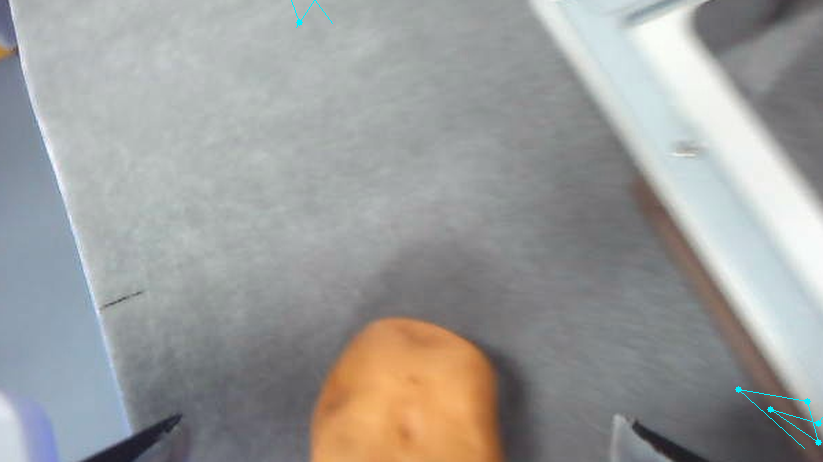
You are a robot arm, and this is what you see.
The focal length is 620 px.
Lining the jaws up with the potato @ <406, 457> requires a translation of 2 millimetres left and 31 millimetres down.
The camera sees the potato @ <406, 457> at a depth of 178 millimetres.
